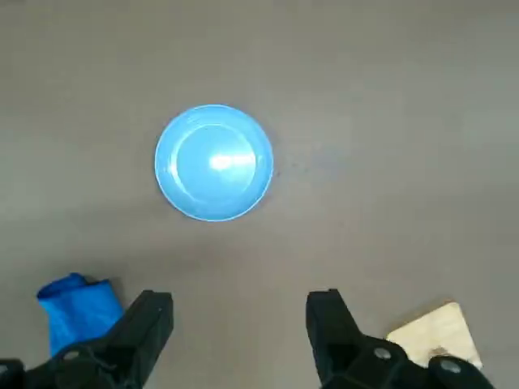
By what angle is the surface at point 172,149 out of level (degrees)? 26
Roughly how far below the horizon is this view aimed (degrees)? 83
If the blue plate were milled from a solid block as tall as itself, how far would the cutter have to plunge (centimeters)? 1.5
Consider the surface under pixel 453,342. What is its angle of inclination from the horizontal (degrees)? 2
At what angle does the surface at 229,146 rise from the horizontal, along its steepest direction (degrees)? 0
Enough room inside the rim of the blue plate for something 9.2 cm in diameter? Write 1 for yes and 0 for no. 1
